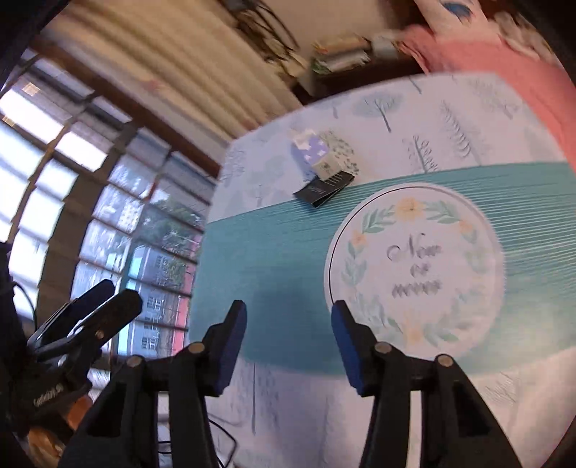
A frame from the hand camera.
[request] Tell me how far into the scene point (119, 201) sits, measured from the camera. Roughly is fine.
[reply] roughly 488 millimetres
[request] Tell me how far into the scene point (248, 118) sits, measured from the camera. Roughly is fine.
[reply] roughly 599 millimetres
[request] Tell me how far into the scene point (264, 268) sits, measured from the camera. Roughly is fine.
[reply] roughly 297 millimetres
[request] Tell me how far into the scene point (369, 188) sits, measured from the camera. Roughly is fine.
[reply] roughly 253 millimetres
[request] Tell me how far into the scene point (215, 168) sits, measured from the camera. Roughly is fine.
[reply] roughly 745 millimetres
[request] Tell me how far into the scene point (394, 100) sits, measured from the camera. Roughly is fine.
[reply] roughly 277 millimetres
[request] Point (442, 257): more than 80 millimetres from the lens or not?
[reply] yes
